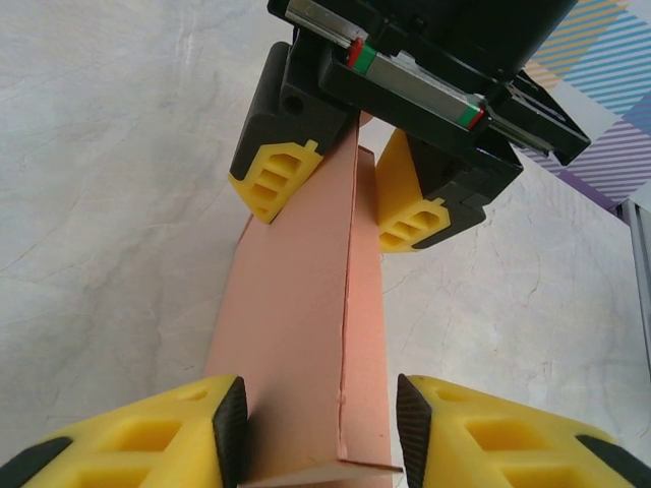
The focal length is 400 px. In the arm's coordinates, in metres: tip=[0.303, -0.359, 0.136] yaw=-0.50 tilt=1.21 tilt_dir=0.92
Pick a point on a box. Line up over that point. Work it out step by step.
Box: pixel (304, 305)
Spot straight below the gripper: (323, 396)
Error right in the image ≈ -0.006 m
Error up in the image ≈ 0.022 m
Image right, in the arm's axes = (cos(yaw), sin(yaw)) = (cos(-0.50), sin(-0.50)) = (0.878, -0.479)
Image up, in the arm's axes = (-sin(yaw), cos(yaw)) = (0.479, 0.878)
Move = error right * image right + error up * image up = -0.006 * (0.878, -0.479) + 0.022 * (0.479, 0.878) = (0.005, 0.022) m
Goal = tip + move = (0.303, -0.359) + (0.005, 0.022) = (0.308, -0.337) m
Distance to move = sqrt(0.005^2 + 0.022^2) = 0.023 m
Lined up before moving (within 0.02 m)? 0.023 >= 0.02, so no
